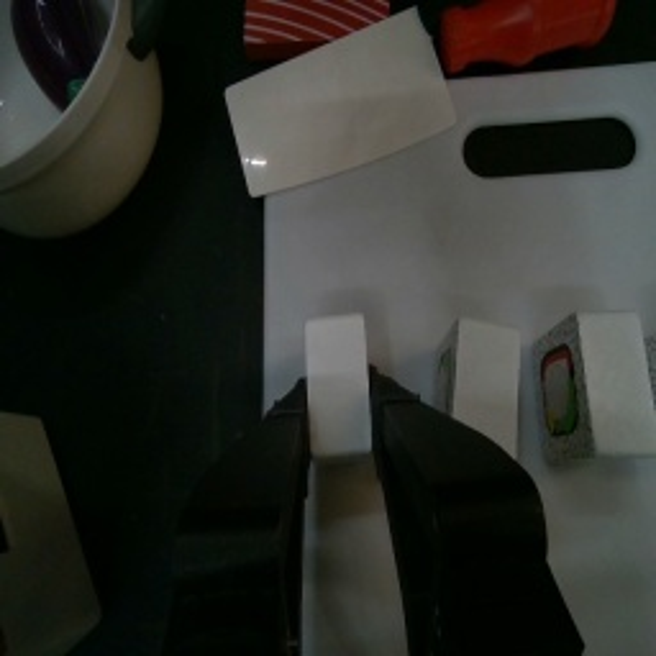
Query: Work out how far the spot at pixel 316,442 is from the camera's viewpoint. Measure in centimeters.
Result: 12.4
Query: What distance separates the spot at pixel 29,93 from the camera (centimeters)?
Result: 18.9
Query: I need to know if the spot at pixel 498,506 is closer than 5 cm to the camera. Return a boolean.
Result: false
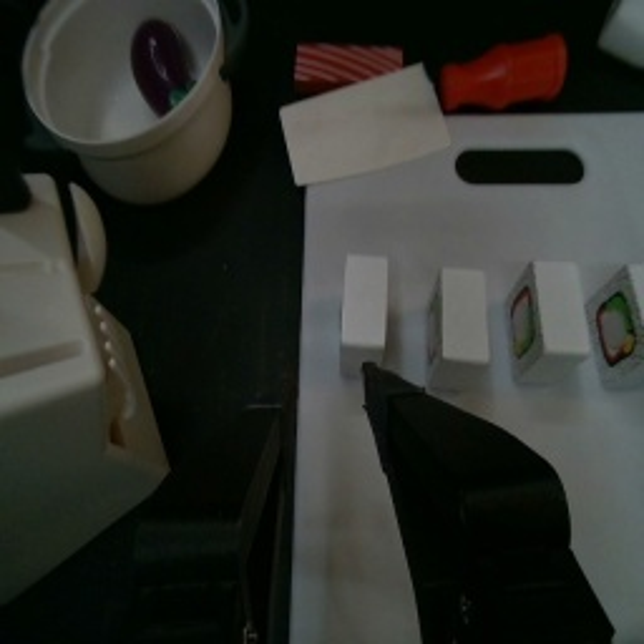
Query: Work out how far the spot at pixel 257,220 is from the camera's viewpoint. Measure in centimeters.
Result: 24.6
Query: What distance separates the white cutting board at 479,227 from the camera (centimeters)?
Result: 23.7
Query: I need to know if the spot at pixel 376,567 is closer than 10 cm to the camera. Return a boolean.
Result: false
